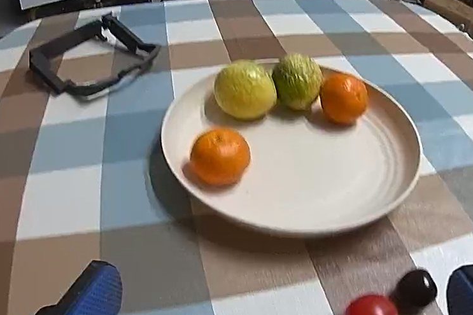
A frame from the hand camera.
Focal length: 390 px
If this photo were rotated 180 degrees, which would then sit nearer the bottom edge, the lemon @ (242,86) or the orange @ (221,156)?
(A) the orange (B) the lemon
(B) the lemon

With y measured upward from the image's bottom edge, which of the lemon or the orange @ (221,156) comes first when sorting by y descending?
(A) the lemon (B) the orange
(A) the lemon

